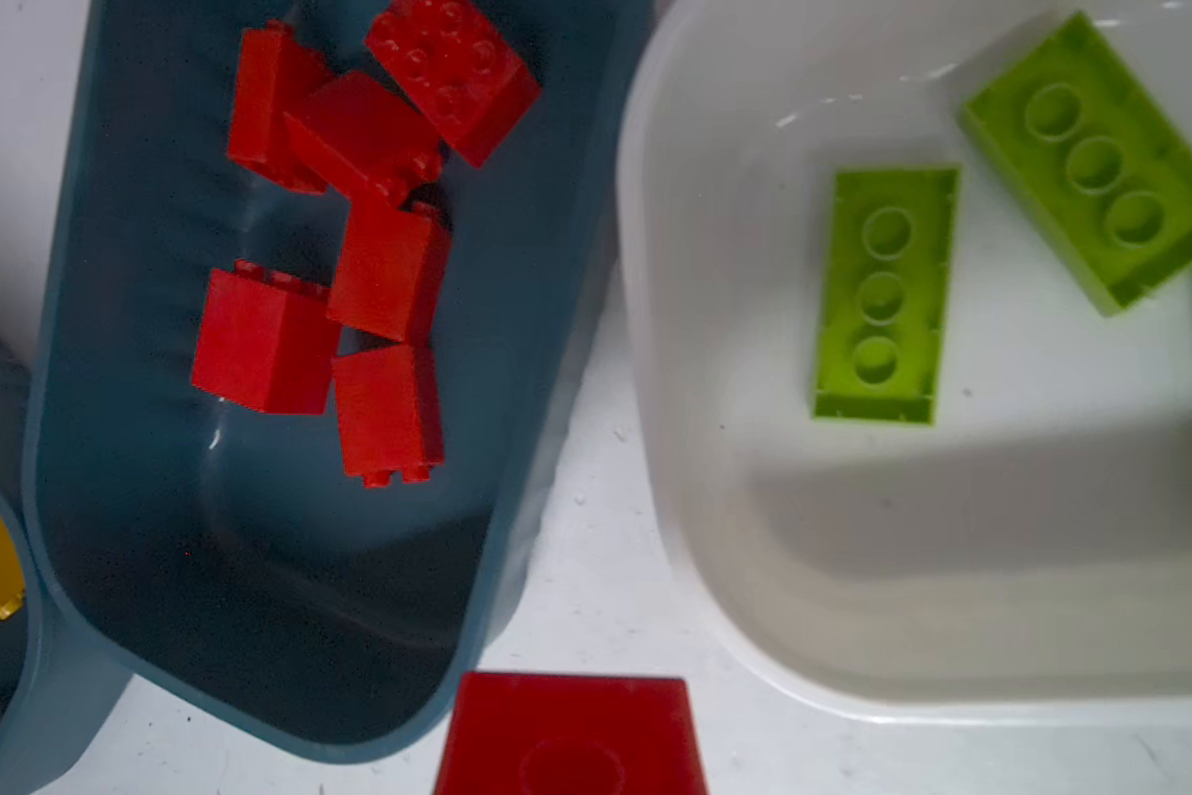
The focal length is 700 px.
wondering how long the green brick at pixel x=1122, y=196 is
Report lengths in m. 0.063 metres
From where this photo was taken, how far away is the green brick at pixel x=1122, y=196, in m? 0.173 metres
